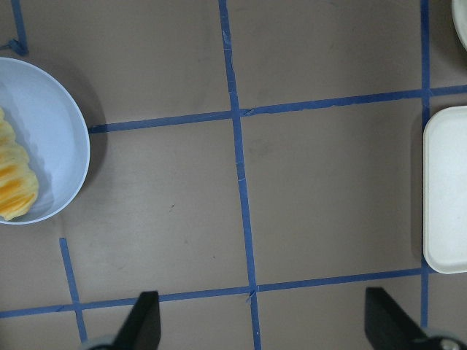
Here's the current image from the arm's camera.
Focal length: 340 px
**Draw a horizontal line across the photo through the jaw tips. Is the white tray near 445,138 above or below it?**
The white tray near 445,138 appears above the jaw tips in the photo.

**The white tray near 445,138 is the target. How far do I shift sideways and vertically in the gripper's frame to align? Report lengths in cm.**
You'd move 25.3 cm to the right and 7.4 cm up.

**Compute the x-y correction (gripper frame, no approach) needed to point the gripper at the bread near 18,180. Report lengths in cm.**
To line the gripper up with the bread near 18,180 in its own frame, it should move 27.0 cm to the left and 2.4 cm up.

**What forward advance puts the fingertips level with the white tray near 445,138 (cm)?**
27.8 cm from the fingertips.

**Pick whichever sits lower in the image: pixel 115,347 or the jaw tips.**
Pixel 115,347 is lower in the image.

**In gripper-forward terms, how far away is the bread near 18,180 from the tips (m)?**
The bread near 18,180 is 0.246 m ahead.

